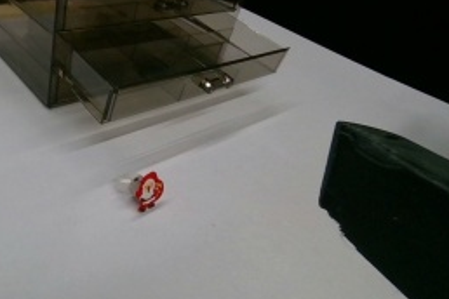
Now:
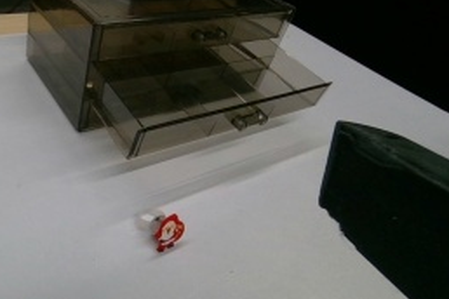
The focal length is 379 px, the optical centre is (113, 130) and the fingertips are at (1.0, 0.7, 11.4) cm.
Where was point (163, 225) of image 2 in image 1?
[143, 183]
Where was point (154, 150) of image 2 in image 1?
[126, 115]
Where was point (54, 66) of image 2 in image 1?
[20, 47]
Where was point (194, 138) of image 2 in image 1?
[164, 103]
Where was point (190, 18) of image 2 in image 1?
out of view
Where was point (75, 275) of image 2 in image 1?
[58, 240]
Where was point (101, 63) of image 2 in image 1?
[67, 32]
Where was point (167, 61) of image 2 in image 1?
[131, 34]
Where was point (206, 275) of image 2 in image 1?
[189, 230]
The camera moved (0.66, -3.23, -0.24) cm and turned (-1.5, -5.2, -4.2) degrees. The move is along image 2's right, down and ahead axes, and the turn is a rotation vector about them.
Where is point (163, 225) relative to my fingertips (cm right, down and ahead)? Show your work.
Match in image 1: (143, 183)
Lens distortion: small
Corrected for the turn = (143, 183) rotated by (1.5, 5.2, 4.2) degrees = (174, 177)
Disparity in y = 177 - 225 = -48 px
Pixels from centre = 177 - 130 = 47 px
Depth = (focal length * move down - pixels from centre * move ahead) / disparity = (379 * (-3.23) - 47 * (-0.24)) / (-48) = (-1224.17 - (-11.28)) / (-48) = -1212.89 / (-48) = 25.3 cm
Right of the camera = (x - centre x) * depth / focal length = (163 - 113) * 25.3 / 379 = 3.3 cm
Down from the camera = (y - centre y) * depth / focal length = (225 - 130) * 25.3 / 379 = 6.3 cm
Offset = (right, down, depth) - fingertips = (3.3, 6.3, 25.3) - (1.0, 0.7, 11.4) = (2.3, 5.6, 13.9) cm
Between the fingers? no
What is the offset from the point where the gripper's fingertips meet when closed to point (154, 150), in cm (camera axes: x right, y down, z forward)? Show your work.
Match in image 1: (126, 115)
Lens distortion: small
Corrected for the turn = (126, 115) rotated by (1.5, 5.2, 4.2) degrees = (162, 107)
Disparity in y = 107 - 150 = -43 px
Pixels from centre = 107 - 130 = -23 px
Depth = (focal length * move down - pixels from centre * move ahead) / disparity = (379 * (-3.23) - (-23) * (-0.24)) / (-43) = (-1224.17 - 5.52) / (-43) = -1229.69 / (-43) = 28.6 cm
Right of the camera = (x - centre x) * depth / focal length = (154 - 113) * 28.6 / 379 = 3.1 cm
Down from the camera = (y - centre y) * depth / focal length = (150 - 130) * 28.6 / 379 = 1.5 cm
Offset = (right, down, depth) - fingertips = (3.1, 1.5, 28.6) - (1.0, 0.7, 11.4) = (2.1, 0.8, 17.2) cm
Between the fingers? no
